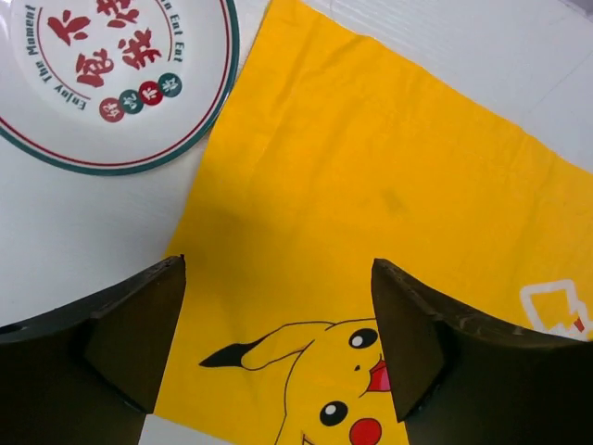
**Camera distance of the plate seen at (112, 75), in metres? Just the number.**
0.276

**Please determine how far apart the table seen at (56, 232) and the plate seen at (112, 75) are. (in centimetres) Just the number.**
13.4

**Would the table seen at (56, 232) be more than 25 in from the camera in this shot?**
Nope

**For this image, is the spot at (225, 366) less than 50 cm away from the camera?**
Yep

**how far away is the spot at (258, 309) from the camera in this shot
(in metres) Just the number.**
0.333

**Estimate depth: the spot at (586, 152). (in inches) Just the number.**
14.3

